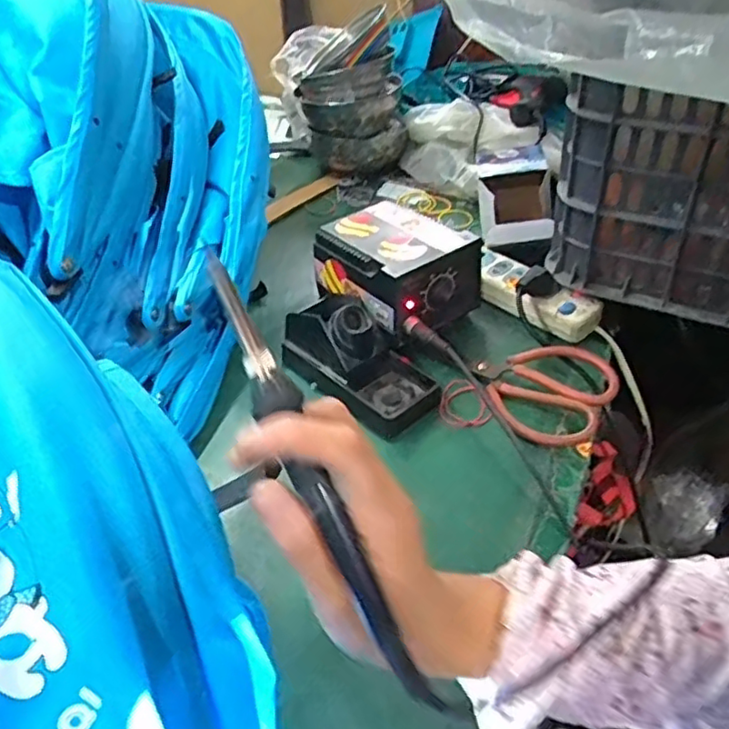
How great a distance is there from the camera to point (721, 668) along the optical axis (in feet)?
1.06

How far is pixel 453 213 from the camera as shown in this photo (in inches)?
30.61

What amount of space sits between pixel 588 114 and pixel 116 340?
0.42 metres

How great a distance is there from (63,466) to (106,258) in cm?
30.3

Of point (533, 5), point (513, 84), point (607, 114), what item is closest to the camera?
point (533, 5)

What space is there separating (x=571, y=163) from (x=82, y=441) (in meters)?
0.46

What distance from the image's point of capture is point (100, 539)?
10.86 inches

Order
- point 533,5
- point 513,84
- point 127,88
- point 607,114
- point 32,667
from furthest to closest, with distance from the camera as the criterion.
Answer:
point 513,84 > point 127,88 > point 607,114 > point 533,5 > point 32,667

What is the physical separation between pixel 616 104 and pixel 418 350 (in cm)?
26.3

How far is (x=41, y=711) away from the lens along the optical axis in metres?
0.25

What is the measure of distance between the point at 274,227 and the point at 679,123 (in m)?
0.47

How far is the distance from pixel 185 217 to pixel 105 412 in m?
0.32

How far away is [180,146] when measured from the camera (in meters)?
0.61

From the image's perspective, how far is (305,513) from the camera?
0.28 meters

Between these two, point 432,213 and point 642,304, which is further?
point 432,213

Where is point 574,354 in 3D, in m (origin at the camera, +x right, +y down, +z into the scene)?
(0.188, -0.009, 0.590)

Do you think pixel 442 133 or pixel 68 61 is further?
pixel 442 133

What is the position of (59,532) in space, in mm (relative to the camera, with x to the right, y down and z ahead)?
(-127, 70, 275)

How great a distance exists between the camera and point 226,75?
2.263ft

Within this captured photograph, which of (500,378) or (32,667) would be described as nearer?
(32,667)

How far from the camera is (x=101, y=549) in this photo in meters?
0.28

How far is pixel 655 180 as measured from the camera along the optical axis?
51.7 centimetres

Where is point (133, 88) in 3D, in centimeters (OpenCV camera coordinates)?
(-19.6, -23.4, 55.9)
